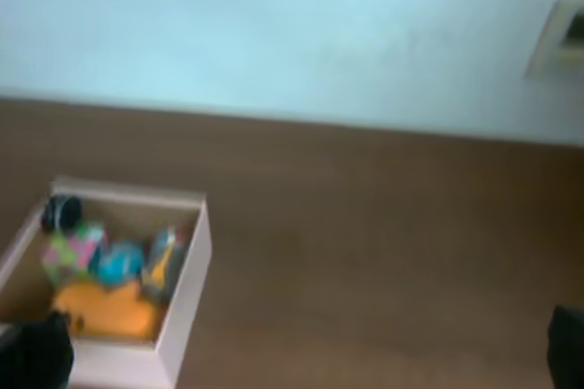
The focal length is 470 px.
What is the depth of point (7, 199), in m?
0.683
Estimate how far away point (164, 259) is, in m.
0.528
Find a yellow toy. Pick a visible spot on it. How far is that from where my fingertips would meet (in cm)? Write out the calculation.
Where the fingertips would meet: at (294, 335), depth ~ 9.5 cm
Yellow toy: at (107, 314), depth ~ 48.6 cm
Forward = object depth - fingertip depth = 48.6 - 9.5 = 39.1 cm
Right of the fingertips ~ -19.5 cm
Down from the fingertips ~ 12.3 cm
Straight-line distance = sqrt(forward**2 + right**2 + down**2) = sqrt(39.1**2 + (-19.5)**2 + 12.3**2) = 45.4 cm
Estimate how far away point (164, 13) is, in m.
0.738
